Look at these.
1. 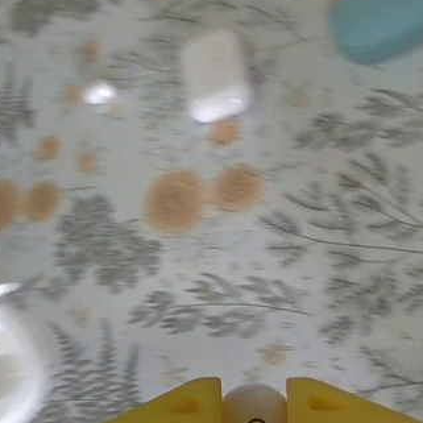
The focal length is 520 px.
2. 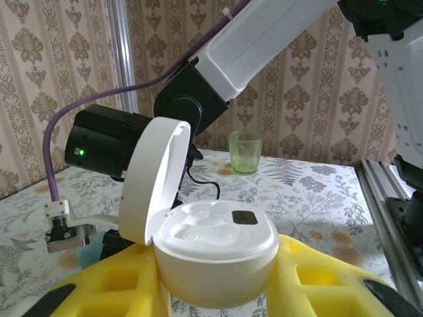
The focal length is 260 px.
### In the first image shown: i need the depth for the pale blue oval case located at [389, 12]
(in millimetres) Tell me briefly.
Approximately 273 millimetres.

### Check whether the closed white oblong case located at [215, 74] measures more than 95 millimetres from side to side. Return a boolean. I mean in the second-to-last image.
false

